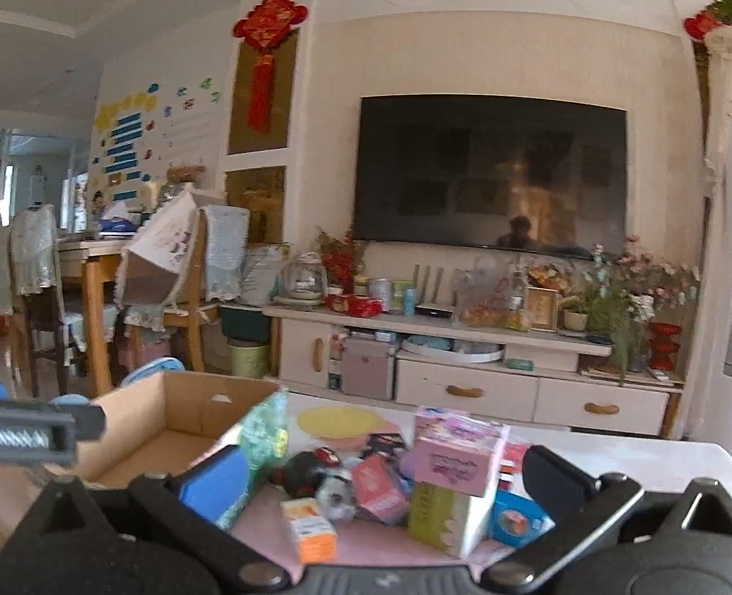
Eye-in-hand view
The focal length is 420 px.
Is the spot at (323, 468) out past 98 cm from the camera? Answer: no
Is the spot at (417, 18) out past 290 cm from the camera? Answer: no
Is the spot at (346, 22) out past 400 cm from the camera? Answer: no
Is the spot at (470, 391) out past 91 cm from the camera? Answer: yes
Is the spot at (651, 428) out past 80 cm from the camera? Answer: yes
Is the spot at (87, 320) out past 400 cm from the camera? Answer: no
